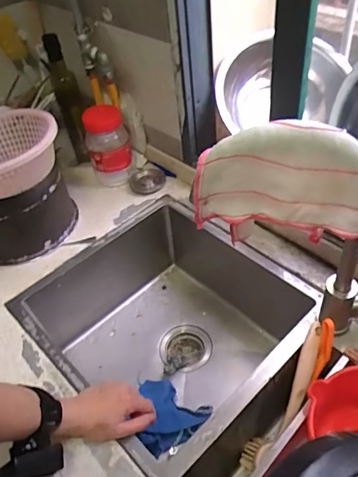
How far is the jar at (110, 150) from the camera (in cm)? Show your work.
Edge pixels: (99, 104), (117, 185)
Physical size ≈ 18.3 cm
Size in the image = sqrt((117 - 99)^2 + (185 - 104)^2) = 83 px
Focal length ≈ 420 px
Distance from the camera = focal length * physical size / size in the image = 420 * 18.3 / 83 = 92.6 cm
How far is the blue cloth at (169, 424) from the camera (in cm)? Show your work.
Edge pixels: (157, 380), (157, 459)
Physical size ≈ 14.3 cm
Size in the image = 459 - 380 = 79 px
Distance from the camera = focal length * physical size / size in the image = 420 * 14.3 / 79 = 76.0 cm
